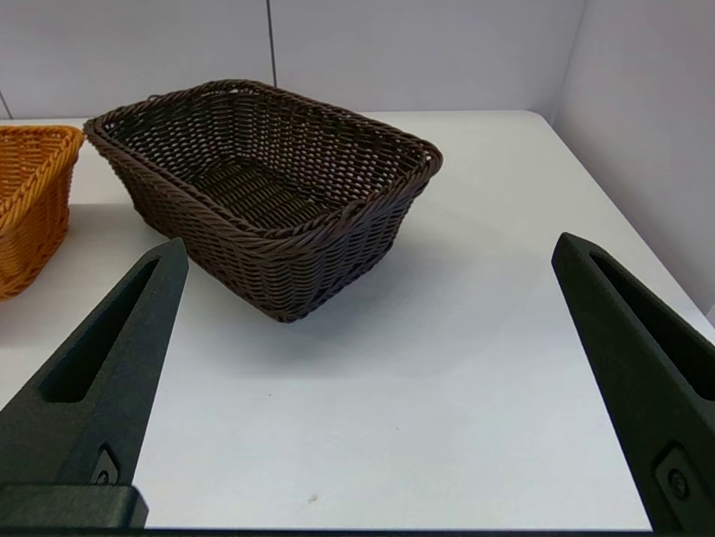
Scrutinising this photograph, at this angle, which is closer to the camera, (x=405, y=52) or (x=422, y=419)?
(x=422, y=419)

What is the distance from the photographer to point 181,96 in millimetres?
510

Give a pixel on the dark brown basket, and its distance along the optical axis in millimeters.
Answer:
[265, 186], 534 millimeters

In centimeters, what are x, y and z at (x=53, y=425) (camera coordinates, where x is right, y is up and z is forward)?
(-4.5, -2.3, 6.8)

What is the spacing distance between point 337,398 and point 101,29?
60.6 centimetres

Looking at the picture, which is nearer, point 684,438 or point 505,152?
point 684,438

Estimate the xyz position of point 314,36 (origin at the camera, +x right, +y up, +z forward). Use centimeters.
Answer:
(-5.9, 31.5, 65.1)

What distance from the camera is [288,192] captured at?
0.524m

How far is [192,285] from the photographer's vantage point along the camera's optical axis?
416 millimetres

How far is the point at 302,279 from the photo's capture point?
0.345 metres

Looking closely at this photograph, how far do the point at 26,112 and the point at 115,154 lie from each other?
439 mm

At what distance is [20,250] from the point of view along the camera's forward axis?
14.65 inches

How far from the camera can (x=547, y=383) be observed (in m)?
0.340

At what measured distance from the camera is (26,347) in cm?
35.4

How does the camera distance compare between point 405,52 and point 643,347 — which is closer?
point 643,347

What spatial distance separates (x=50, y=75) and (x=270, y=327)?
0.569 meters

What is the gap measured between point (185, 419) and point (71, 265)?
0.227 meters

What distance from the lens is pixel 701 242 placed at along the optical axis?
0.449 meters
